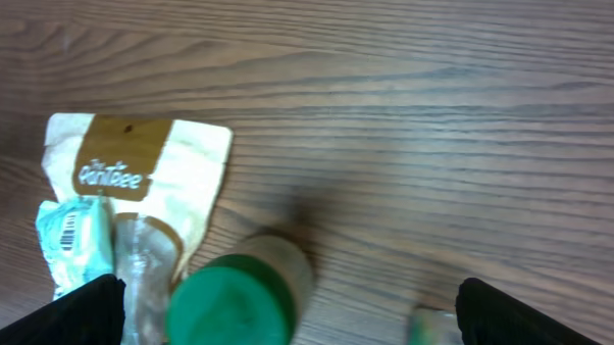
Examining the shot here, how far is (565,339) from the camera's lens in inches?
2.48

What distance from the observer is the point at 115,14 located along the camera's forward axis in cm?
27.0

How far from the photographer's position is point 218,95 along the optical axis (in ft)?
0.828

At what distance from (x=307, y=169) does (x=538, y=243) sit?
15.6 cm

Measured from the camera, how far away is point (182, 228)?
0.231 meters

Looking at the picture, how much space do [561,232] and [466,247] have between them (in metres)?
0.056

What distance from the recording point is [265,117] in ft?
0.805

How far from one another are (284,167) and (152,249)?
10.6 centimetres

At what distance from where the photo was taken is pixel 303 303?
20.1 centimetres

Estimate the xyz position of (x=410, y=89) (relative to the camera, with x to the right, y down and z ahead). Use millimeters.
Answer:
(70, -56, 226)

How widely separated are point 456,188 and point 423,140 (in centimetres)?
3.8

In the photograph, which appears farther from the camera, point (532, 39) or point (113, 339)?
point (532, 39)

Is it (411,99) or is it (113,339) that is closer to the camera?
(113,339)

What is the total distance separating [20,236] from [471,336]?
1.193 ft

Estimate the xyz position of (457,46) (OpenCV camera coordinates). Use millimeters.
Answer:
(100, -83, 220)

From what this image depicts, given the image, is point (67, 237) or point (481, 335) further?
point (67, 237)

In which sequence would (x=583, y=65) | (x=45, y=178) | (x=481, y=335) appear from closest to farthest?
(x=481, y=335)
(x=583, y=65)
(x=45, y=178)

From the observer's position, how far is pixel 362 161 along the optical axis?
23.2cm

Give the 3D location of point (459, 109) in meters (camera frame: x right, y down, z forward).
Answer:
(0.101, -0.041, 0.220)

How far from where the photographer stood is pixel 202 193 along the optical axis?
0.765ft

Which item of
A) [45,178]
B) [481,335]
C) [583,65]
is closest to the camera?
[481,335]

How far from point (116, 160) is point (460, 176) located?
9.32 inches

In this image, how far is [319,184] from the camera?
0.780ft
